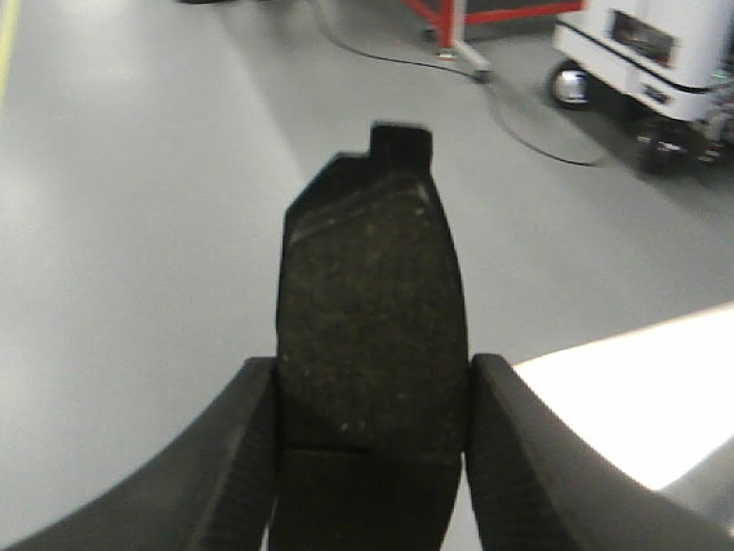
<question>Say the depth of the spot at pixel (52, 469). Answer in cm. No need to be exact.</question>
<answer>About 128 centimetres from the camera.</answer>
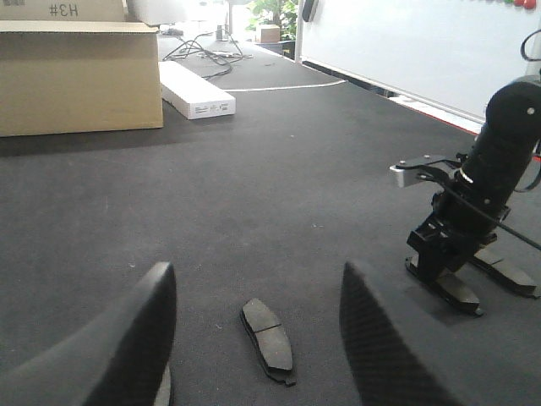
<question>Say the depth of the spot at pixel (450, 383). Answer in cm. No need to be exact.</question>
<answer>About 6 centimetres from the camera.</answer>
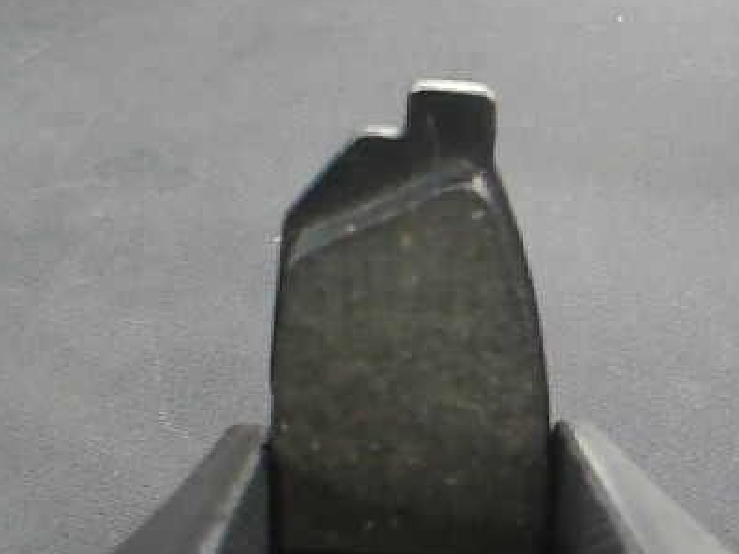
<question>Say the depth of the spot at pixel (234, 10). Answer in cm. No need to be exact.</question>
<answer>About 84 centimetres from the camera.</answer>
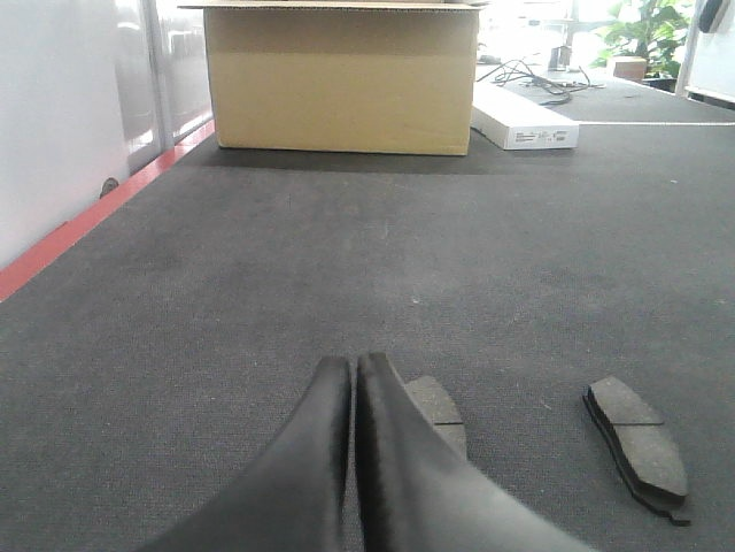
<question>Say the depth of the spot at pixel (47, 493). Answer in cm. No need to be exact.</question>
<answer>About 31 centimetres from the camera.</answer>
